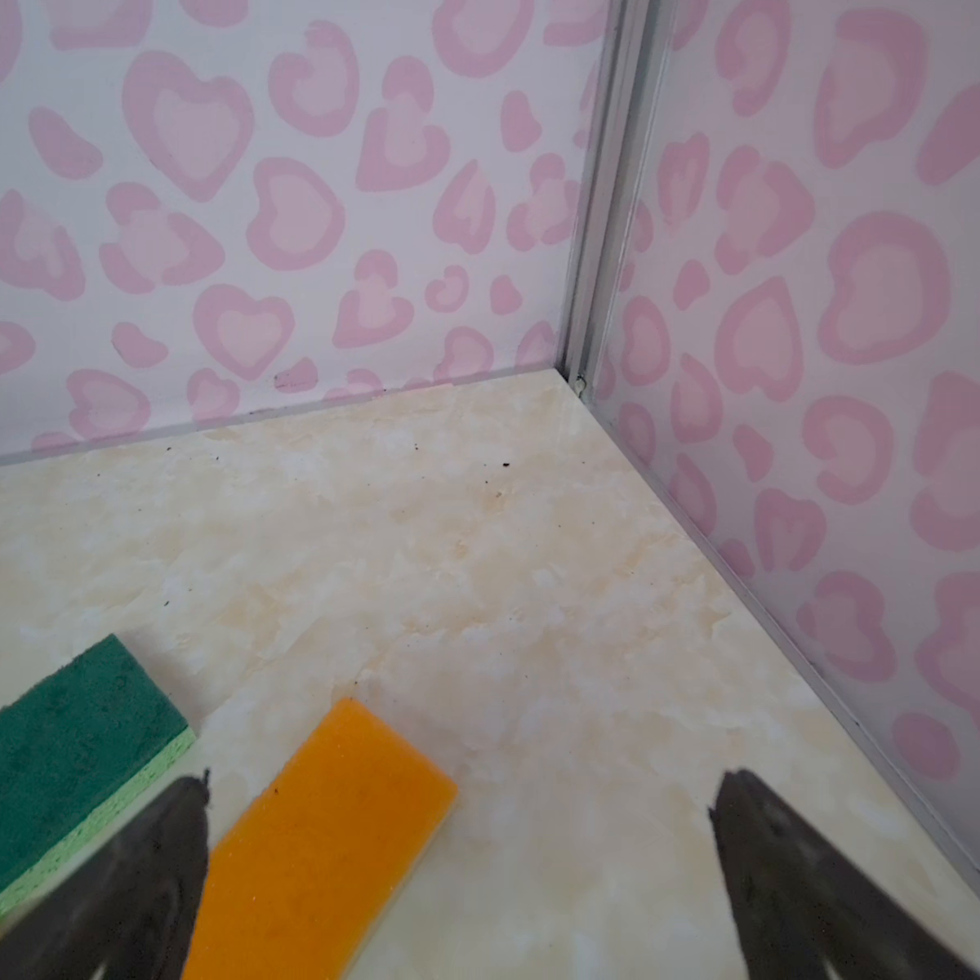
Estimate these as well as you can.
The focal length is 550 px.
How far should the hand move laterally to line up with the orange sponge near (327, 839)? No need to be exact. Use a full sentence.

The lateral move that lines the hand up with the orange sponge near (327, 839) is 0.05 meters to the left.

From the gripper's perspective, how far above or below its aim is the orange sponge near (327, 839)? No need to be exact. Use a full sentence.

According to the wrist camera, the orange sponge near (327, 839) sits relative to the claw's center line at 0.13 meters down.

